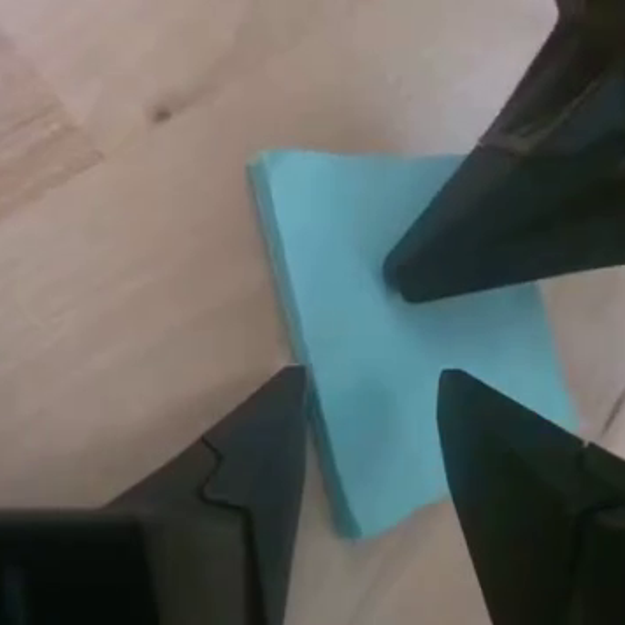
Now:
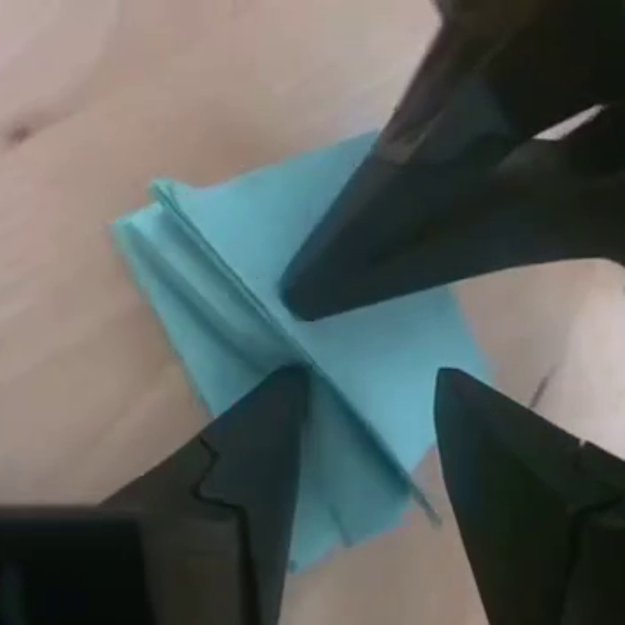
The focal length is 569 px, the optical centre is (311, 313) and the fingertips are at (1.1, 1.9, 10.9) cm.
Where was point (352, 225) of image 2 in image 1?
[464, 206]
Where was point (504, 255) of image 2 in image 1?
[614, 251]
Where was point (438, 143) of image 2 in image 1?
[565, 136]
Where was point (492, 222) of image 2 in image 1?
[610, 212]
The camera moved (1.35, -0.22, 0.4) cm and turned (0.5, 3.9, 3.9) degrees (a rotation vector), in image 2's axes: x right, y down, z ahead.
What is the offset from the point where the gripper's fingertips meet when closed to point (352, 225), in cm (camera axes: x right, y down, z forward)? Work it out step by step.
Match in image 1: (464, 206)
Lens distortion: small
With the camera's turn undone = (464, 206) rotated by (-0.5, -3.9, -3.9) degrees = (416, 204)
Parallax in x = 416 − 352 = 64 px
Pixels from centre = 416 − 311 = 105 px
Depth = (focal length × move right − pixels from centre × move ahead) / parallax = (569 × 1.35 − 105 × 0.4) / 64 = (768.15 − 42) / 64 = 726.15 / 64 = 11.3 cm
Right of the camera = (x − centre x) × depth / focal length = (352 − 311) × 11.3 / 569 = 0.8 cm
Down from the camera = (y − centre y) × depth / focal length = (225 − 313) × 11.3 / 569 = -1.7 cm
Offset = (right, down, depth) − fingertips = (0.8, -1.7, 11.3) − (1.1, 1.9, 10.9) = (-0.3, -3.6, 0.4) cm
Would closing now pinch that exact spot? no
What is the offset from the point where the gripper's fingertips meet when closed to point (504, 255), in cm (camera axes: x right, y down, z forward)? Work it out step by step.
Match in image 1: (614, 251)
Lens distortion: small
With the camera's turn undone = (614, 251) rotated by (-0.5, -3.9, -3.9) degrees = (561, 239)
Parallax in x = 561 − 504 = 57 px
Pixels from centre = 561 − 311 = 250 px
Depth = (focal length × move right − pixels from centre × move ahead) / parallax = (569 × 1.35 − 250 × 0.4) / 57 = (768.15 − 100) / 57 = 668.15 / 57 = 11.7 cm
Right of the camera = (x − centre x) × depth / focal length = (504 − 311) × 11.7 / 569 = 4.0 cm
Down from the camera = (y − centre y) × depth / focal length = (255 − 313) × 11.7 / 569 = -1.2 cm
Offset = (right, down, depth) − fingertips = (4.0, -1.2, 11.7) − (1.1, 1.9, 10.9) = (2.9, -3.1, 0.8) cm
Would closing now pinch that exact spot? no
